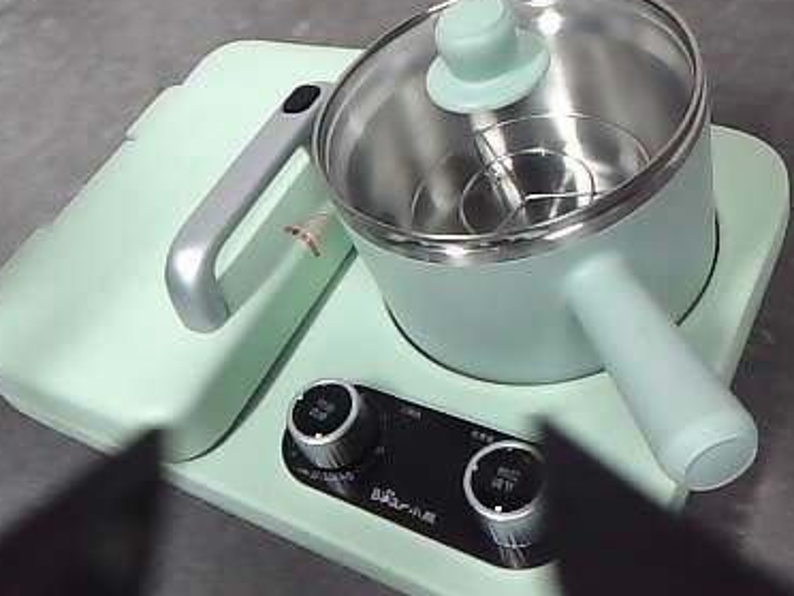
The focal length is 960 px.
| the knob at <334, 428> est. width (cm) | 3.2 |
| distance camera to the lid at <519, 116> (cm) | 38.9 |
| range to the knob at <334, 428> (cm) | 39.7 |
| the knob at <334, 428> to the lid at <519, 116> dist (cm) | 14.9 |
